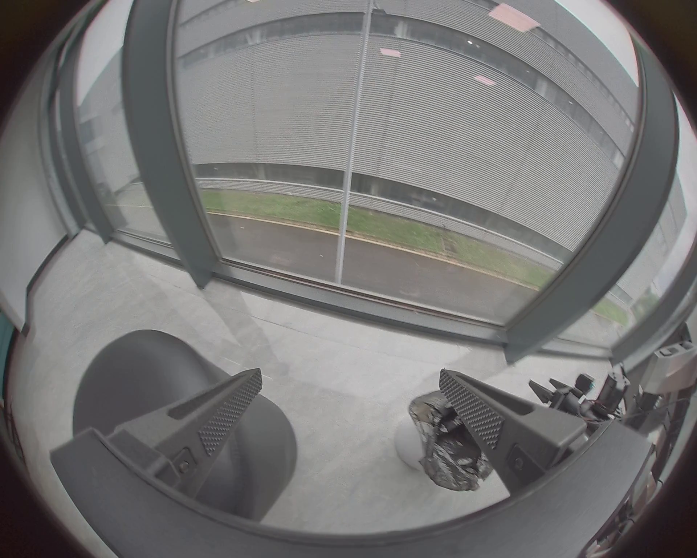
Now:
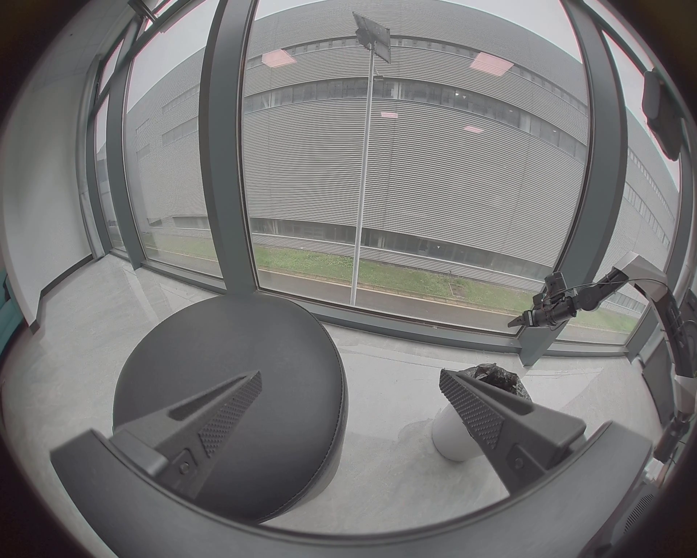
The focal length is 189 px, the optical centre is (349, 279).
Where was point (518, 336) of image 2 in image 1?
[506, 328]
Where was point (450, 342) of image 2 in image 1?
[431, 331]
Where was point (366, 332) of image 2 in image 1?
[338, 314]
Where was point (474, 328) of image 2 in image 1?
[461, 316]
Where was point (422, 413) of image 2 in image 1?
[388, 413]
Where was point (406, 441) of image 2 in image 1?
[367, 442]
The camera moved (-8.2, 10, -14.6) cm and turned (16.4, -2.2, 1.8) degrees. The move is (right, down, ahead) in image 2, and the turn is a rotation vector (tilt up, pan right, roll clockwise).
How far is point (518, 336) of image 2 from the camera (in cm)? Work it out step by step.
Match in image 1: (506, 328)
Lens distortion: too large to triangulate
Depth by eye ≈ 71.3 cm
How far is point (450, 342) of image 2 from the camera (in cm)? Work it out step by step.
Match in image 1: (431, 331)
Lens distortion: too large to triangulate
Depth by eye ≈ 73.2 cm
